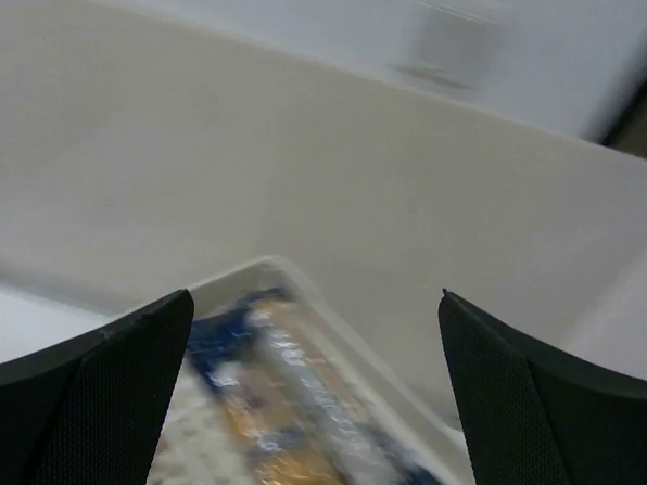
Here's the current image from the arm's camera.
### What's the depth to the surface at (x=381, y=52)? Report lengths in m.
0.487

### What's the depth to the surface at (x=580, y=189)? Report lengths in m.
0.491

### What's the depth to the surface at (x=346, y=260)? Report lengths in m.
0.632

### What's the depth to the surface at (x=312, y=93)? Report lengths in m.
0.494

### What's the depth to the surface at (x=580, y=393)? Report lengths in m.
0.064

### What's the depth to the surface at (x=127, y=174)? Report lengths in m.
0.625

